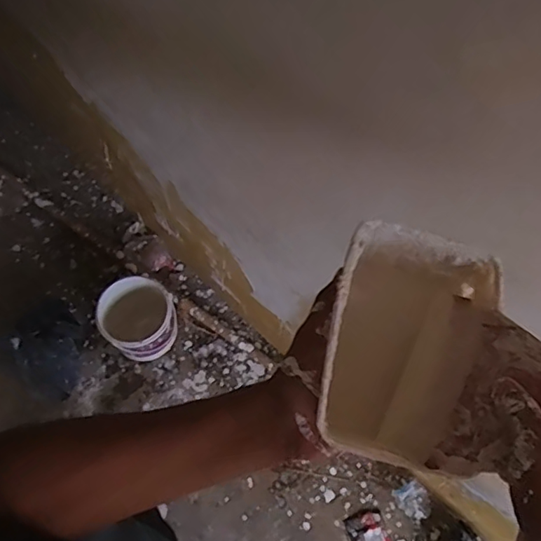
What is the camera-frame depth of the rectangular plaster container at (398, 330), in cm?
39.3
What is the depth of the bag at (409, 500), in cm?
129.5
